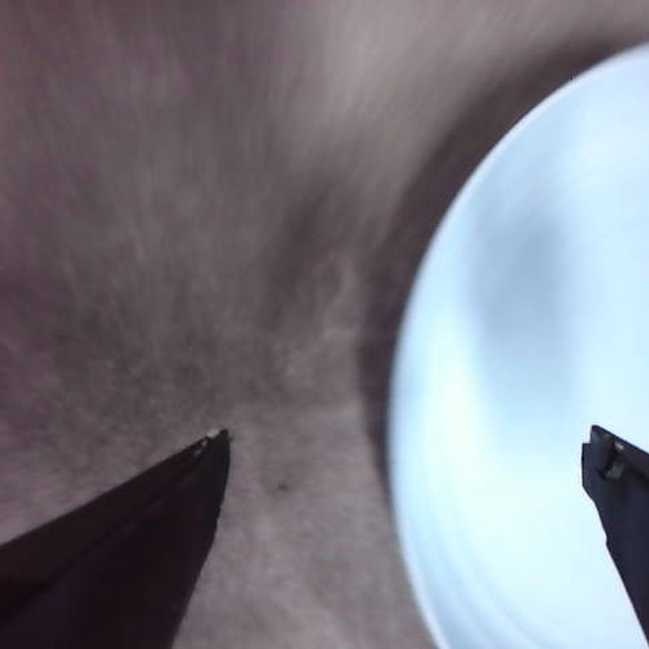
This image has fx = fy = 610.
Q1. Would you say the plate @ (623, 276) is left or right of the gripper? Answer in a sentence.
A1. To bring the tool in line with the plate @ (623, 276), nudge it right.

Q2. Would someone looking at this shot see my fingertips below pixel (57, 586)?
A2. No.

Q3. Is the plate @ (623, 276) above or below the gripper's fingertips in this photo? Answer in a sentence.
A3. The plate @ (623, 276) appears above the gripper's fingertips in the photo.

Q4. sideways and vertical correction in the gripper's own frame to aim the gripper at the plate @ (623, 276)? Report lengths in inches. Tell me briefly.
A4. Go 2.4in right and 0.9in up.

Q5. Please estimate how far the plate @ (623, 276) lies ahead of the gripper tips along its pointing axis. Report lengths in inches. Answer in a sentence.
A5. Ignoring sideways offset, the plate @ (623, 276) is ahead of the fingertips along the gripper's axis by 2.1in.

